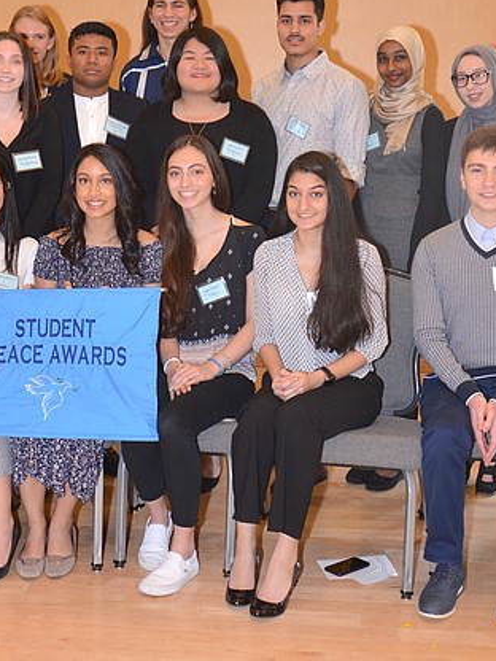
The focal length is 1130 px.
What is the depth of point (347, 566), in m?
3.914
